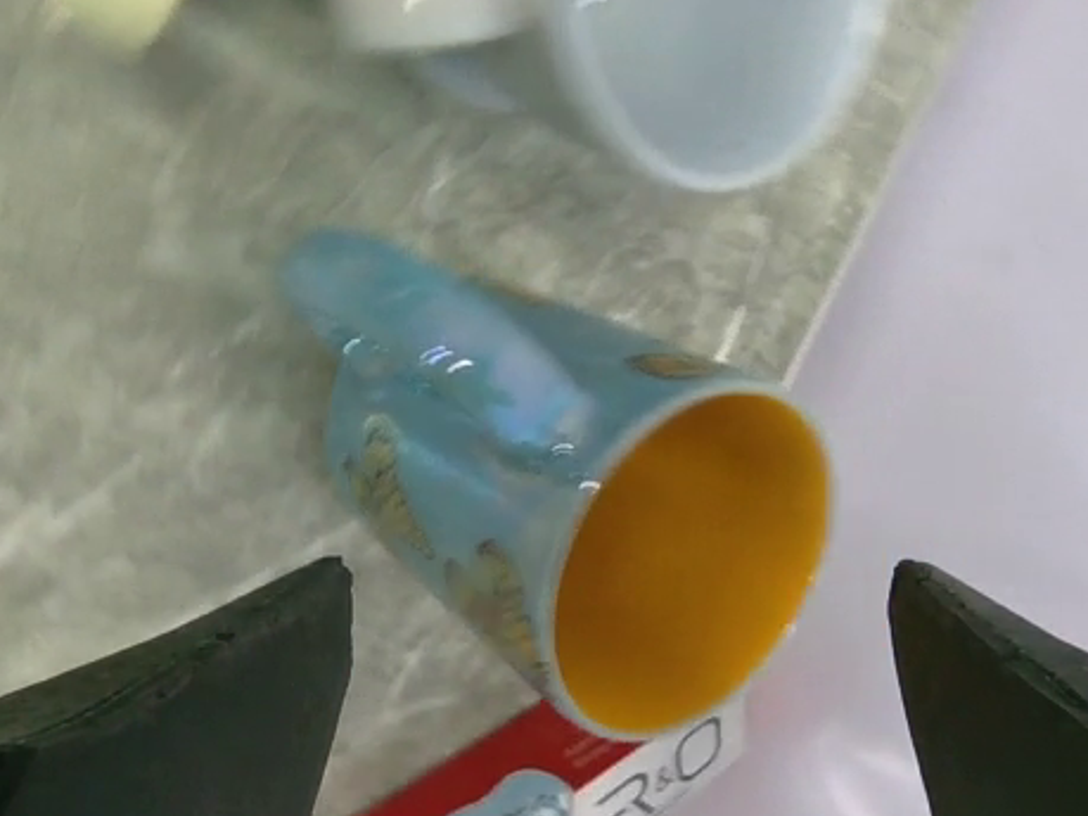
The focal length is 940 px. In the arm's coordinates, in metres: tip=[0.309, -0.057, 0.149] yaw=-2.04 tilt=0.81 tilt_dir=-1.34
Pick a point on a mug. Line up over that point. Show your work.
Mug: pixel (548, 430)
Where the gripper would land: (464, 479)
Error right in the picture ≈ 0.009 m
Error up in the picture ≈ 0.013 m
Picture right, in the arm's axes = (cos(yaw), sin(yaw)) = (cos(-2.04), sin(-2.04)) = (-0.452, -0.892)
Picture up, in the arm's axes = (-sin(yaw), cos(yaw)) = (0.892, -0.452)
Move = error right * picture right + error up * picture up = 0.009 * (-0.452, -0.892) + 0.013 * (0.892, -0.452) = (0.008, -0.014) m
Goal = tip + move = (0.309, -0.057) + (0.008, -0.014) = (0.317, -0.071) m
Length of the move = sqrt(0.008^2 + (-0.014)^2) = 0.016 m
Lined up before the move (within 0.02 m)? 0.016 < 0.02, so yes
